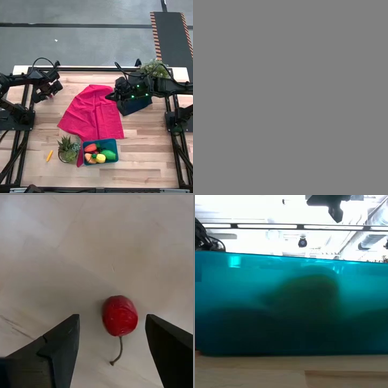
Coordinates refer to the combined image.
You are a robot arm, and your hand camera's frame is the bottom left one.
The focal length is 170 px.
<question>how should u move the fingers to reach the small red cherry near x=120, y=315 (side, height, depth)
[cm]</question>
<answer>Right: 0.1 centimeters, up: 0.9 centimeters and back: 0.8 centimeters</answer>
